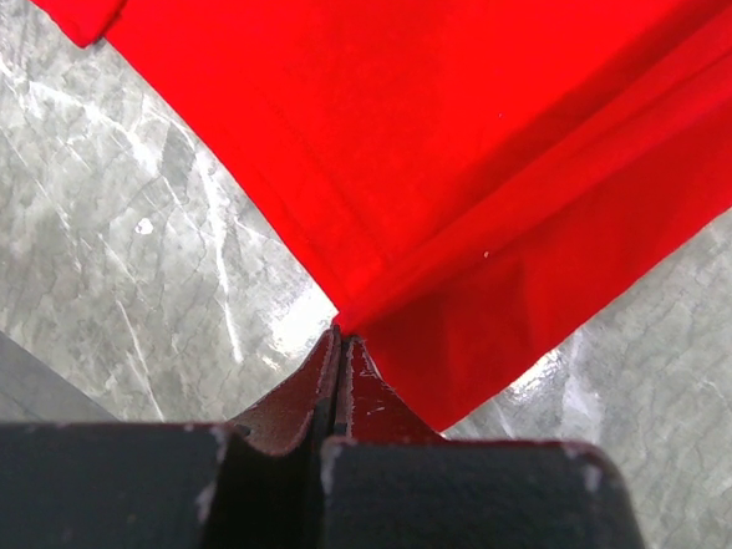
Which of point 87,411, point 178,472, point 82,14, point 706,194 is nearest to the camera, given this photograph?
point 178,472

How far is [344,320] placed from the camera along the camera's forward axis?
0.177 m

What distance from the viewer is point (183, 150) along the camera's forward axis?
18.9cm

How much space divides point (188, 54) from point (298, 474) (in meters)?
0.178

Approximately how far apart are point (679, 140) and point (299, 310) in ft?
0.459

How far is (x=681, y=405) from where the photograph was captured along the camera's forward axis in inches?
6.72

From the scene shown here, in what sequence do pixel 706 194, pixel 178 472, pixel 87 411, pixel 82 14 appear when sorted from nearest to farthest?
pixel 178 472, pixel 706 194, pixel 82 14, pixel 87 411

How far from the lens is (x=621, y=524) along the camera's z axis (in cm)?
3.0

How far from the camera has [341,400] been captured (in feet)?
0.302

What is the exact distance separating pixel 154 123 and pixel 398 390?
0.138m

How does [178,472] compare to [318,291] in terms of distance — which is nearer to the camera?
[178,472]

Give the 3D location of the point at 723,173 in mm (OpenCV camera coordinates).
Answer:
(110, -31, 150)

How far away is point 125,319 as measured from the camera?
0.662ft

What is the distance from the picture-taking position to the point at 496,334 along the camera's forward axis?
0.553ft

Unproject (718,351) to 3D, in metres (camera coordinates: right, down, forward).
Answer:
(0.122, 0.027, 0.167)

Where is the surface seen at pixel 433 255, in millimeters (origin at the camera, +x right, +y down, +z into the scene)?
(23, -6, 167)

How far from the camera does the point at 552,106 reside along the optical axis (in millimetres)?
160

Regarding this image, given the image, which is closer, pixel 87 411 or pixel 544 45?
pixel 544 45

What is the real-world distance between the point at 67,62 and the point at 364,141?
0.409 ft

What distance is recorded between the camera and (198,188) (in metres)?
0.190

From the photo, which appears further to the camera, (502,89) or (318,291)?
(318,291)

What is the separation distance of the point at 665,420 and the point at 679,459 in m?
0.016

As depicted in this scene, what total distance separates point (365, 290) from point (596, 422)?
0.097m
